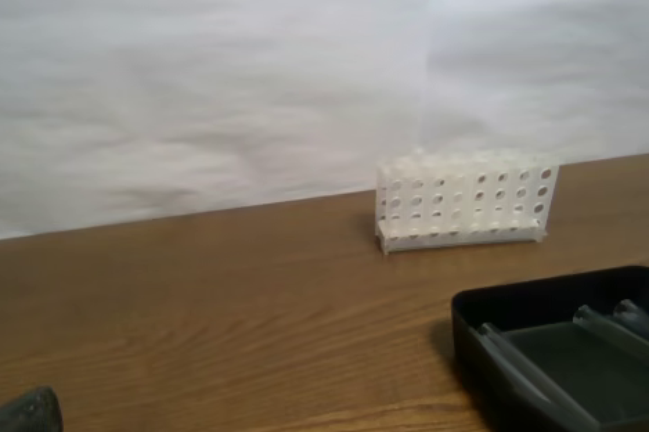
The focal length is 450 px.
If a crop mistakenly cut the rack located at x=465, y=202 out of the photo, which half was kept, left or right?
Left
Which side edge, right or left, would the tray located at x=491, y=321 leave the frame through if it took the longest horizontal path out?
Left
